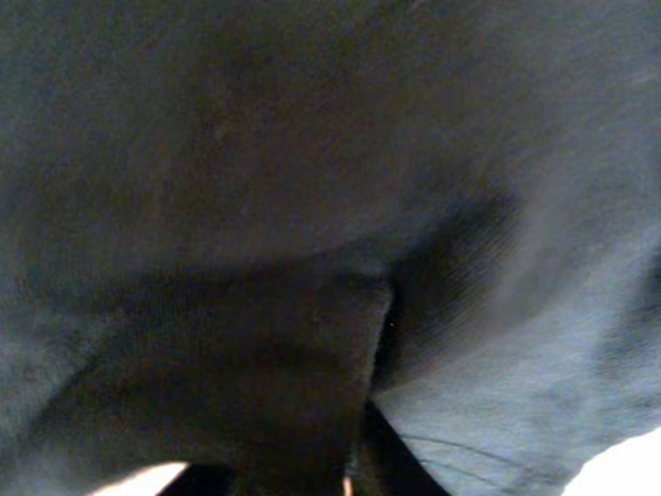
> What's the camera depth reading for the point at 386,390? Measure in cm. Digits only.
9.3
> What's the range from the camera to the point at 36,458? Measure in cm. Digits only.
8.8
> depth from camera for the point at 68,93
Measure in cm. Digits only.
6.0
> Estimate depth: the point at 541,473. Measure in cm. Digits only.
11.9
